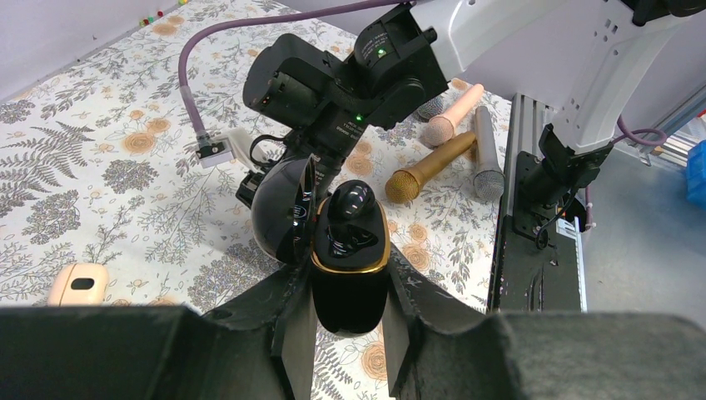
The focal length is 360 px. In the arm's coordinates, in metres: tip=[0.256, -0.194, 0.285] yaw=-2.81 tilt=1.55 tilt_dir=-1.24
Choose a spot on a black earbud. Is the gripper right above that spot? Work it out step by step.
Black earbud: at (354, 196)
Spot straight below the gripper: (349, 248)
Offset right in the image ≈ -0.007 m
Offset up in the image ≈ -0.005 m (measured in the arm's xy plane; from this camera angle, the point appears above the landing spot)
Image right, in the arm's axes = (cos(yaw), sin(yaw)) = (cos(-2.81), sin(-2.81)) = (-0.946, -0.326)
Image up, in the arm's axes = (-sin(yaw), cos(yaw)) = (0.326, -0.946)
Move = offset right * image right + offset up * image up = -0.007 * (-0.946, -0.326) + (-0.005) * (0.326, -0.946) = (0.005, 0.007) m
Goal = tip + move = (0.256, -0.194) + (0.005, 0.007) = (0.261, -0.187) m
Length of the move = sqrt(0.005^2 + 0.007^2) = 0.009 m
Lined up (within 0.02 m)? 0.009 < 0.02, so yes
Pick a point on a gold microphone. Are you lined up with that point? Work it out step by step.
Gold microphone: at (410, 178)
Spot straight below the gripper: (349, 248)
Offset right in the image ≈ 0.131 m
Offset up in the image ≈ 0.266 m
Image right, in the arm's axes = (cos(yaw), sin(yaw)) = (cos(-2.81), sin(-2.81)) = (-0.946, -0.326)
Image up, in the arm's axes = (-sin(yaw), cos(yaw)) = (0.326, -0.946)
Move = offset right * image right + offset up * image up = 0.131 * (-0.946, -0.326) + 0.266 * (0.326, -0.946) = (-0.037, -0.294) m
Goal = tip + move = (0.256, -0.194) + (-0.037, -0.294) = (0.219, -0.488) m
Length of the move = sqrt((-0.037)^2 + (-0.294)^2) = 0.296 m
Lined up (within 0.02 m)? 0.296 >= 0.02, so no
